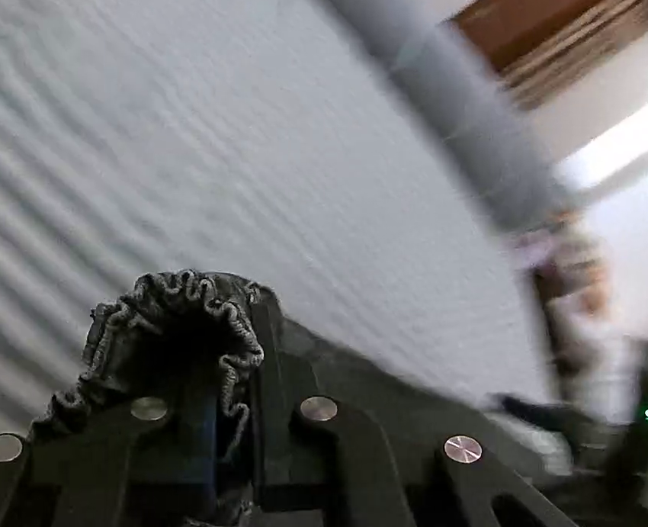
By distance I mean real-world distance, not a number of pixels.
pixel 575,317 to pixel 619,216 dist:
1.13 metres.
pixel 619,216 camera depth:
2.59 metres.
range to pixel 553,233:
2.31 metres.
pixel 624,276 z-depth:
2.38 metres.
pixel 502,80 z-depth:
3.44 metres.
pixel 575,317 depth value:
1.92 metres.
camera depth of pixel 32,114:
0.16 metres.
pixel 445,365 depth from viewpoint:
0.46 metres.
